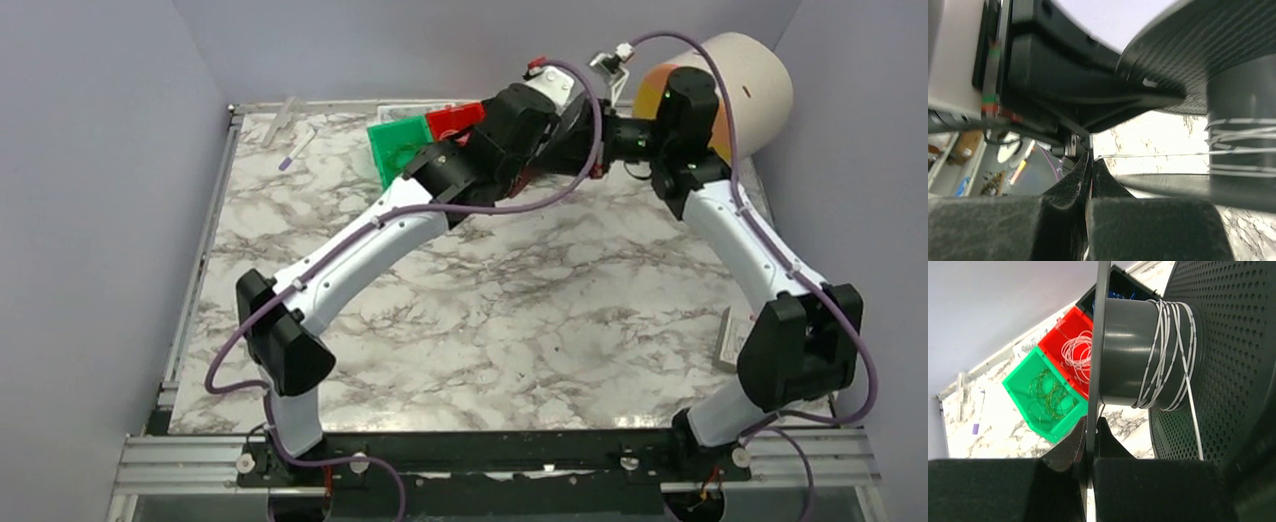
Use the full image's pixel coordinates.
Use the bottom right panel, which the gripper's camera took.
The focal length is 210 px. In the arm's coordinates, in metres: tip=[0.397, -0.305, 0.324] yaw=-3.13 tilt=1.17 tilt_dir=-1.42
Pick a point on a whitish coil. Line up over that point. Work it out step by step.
Whitish coil: at (1077, 350)
Going straight down, the gripper lands at: (1147, 442)
Offset right in the picture: about -0.153 m
Offset up in the picture: about 0.217 m
Picture right, in the arm's axes = (cos(yaw), sin(yaw)) = (cos(-3.13), sin(-3.13)) = (-1.000, -0.012)
Picture up, in the arm's axes = (-sin(yaw), cos(yaw)) = (0.012, -1.000)
Move = offset right * picture right + offset up * picture up = -0.153 * (-1.000, -0.012) + 0.217 * (0.012, -1.000) = (0.156, -0.215) m
Target = tip + move = (0.397, -0.305) + (0.156, -0.215) = (0.553, -0.520) m
Length of the move = sqrt(0.156^2 + (-0.215)^2) = 0.266 m
Lined up to begin with (within 0.02 m)? 0.266 >= 0.02, so no
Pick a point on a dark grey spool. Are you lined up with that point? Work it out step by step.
Dark grey spool: at (1127, 353)
Going straight down, the gripper lands at: (1147, 442)
Offset right in the picture: about 0.027 m, ignoring height (the point only appears left of the landing spot because of the viewpoint)
Offset up in the picture: about 0.043 m
Picture right, in the arm's axes = (cos(yaw), sin(yaw)) = (cos(-3.13), sin(-3.13)) = (-1.000, -0.012)
Picture up, in the arm's axes = (-sin(yaw), cos(yaw)) = (0.012, -1.000)
Move = offset right * picture right + offset up * picture up = 0.027 * (-1.000, -0.012) + 0.043 * (0.012, -1.000) = (-0.026, -0.043) m
Target = tip + move = (0.397, -0.305) + (-0.026, -0.043) = (0.371, -0.348) m
Length of the move = sqrt((-0.026)^2 + (-0.043)^2) = 0.050 m
Lined up (within 0.02 m)? 0.050 >= 0.02, so no
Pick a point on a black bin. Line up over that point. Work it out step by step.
Black bin: at (1118, 283)
Going straight down, the gripper lands at: (1147, 442)
Offset right in the picture: about -0.035 m
Offset up in the picture: about 0.337 m
Picture right, in the arm's axes = (cos(yaw), sin(yaw)) = (cos(-3.13), sin(-3.13)) = (-1.000, -0.012)
Picture up, in the arm's axes = (-sin(yaw), cos(yaw)) = (0.012, -1.000)
Move = offset right * picture right + offset up * picture up = -0.035 * (-1.000, -0.012) + 0.337 * (0.012, -1.000) = (0.039, -0.337) m
Target = tip + move = (0.397, -0.305) + (0.039, -0.337) = (0.436, -0.642) m
Length of the move = sqrt(0.039^2 + (-0.337)^2) = 0.339 m
Lined up to begin with (within 0.02 m)? 0.339 >= 0.02, so no
